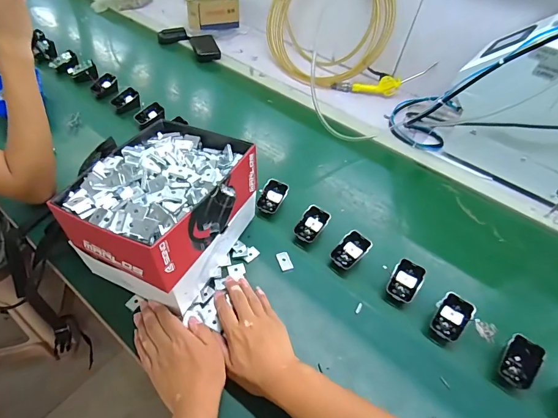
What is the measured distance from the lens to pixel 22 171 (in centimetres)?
58.4

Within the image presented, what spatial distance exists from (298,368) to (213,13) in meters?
1.091

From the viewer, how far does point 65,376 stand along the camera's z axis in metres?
1.116

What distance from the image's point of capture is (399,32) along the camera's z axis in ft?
3.283

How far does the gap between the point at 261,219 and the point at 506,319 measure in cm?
46.2

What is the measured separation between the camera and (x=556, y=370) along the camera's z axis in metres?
0.625

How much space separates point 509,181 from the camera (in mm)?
816

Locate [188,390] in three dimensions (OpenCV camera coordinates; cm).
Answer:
(-11.1, 22.1, 42.6)

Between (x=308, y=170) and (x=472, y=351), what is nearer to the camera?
(x=472, y=351)

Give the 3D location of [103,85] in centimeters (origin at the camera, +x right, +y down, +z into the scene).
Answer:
(-45.6, -32.1, 89.0)

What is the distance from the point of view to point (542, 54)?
26.56 inches

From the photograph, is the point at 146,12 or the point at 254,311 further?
the point at 146,12

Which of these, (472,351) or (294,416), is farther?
(472,351)

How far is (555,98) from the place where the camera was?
69.8cm

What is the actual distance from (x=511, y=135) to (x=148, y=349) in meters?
0.794

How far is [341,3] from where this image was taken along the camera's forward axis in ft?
3.468

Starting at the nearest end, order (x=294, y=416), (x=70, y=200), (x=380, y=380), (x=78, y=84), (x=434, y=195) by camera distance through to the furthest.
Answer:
(x=294, y=416)
(x=70, y=200)
(x=380, y=380)
(x=434, y=195)
(x=78, y=84)

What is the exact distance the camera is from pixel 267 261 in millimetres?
618

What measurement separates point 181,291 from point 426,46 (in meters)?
0.896

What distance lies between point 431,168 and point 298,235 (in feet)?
1.236

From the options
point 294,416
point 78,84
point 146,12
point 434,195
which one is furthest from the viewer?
point 146,12

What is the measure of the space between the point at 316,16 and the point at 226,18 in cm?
29.2

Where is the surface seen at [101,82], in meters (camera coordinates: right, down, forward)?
(-0.462, -0.328, 0.890)
